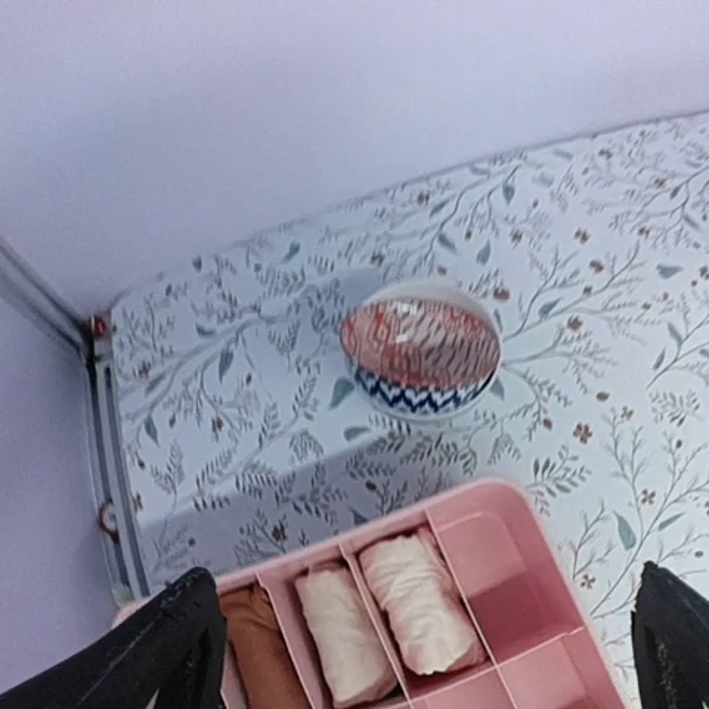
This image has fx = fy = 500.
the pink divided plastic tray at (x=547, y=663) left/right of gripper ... right
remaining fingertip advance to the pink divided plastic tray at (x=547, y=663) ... 12 centimeters
